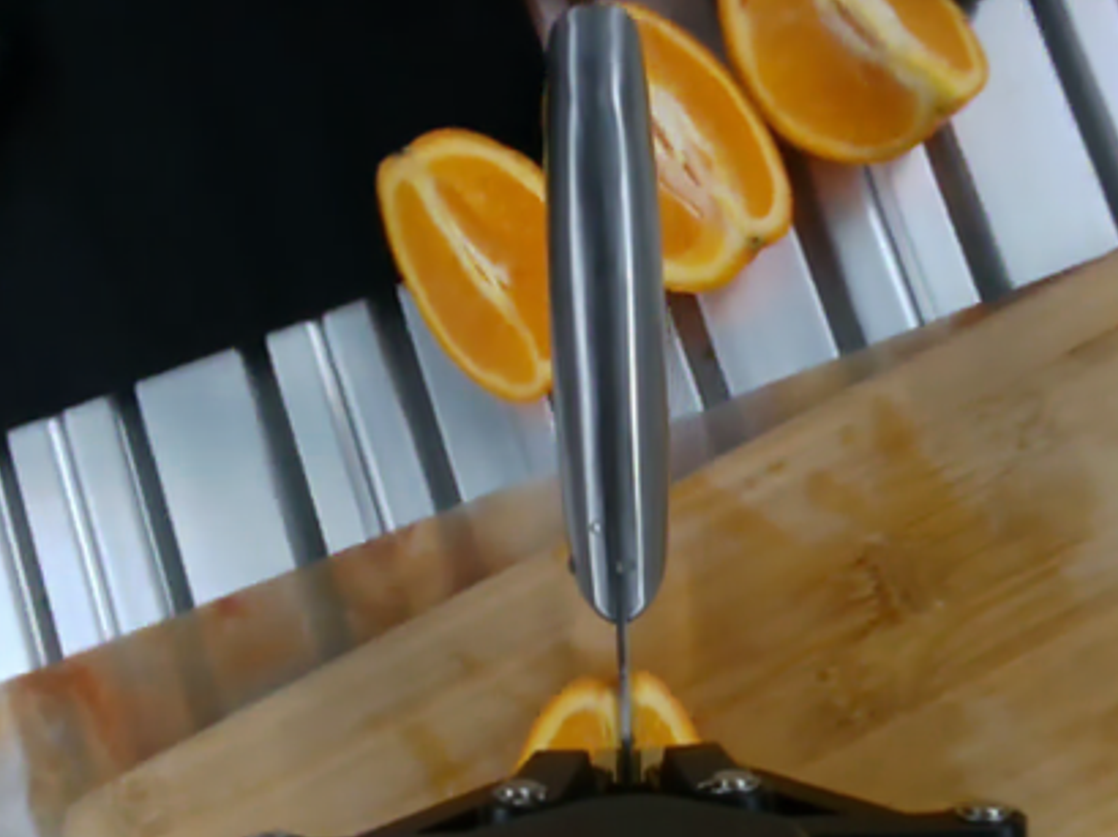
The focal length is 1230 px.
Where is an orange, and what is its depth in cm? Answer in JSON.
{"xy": [849, 31], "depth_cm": 30.9}
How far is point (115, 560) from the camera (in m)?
0.35
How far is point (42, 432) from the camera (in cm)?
35.7
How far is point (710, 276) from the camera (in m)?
0.32
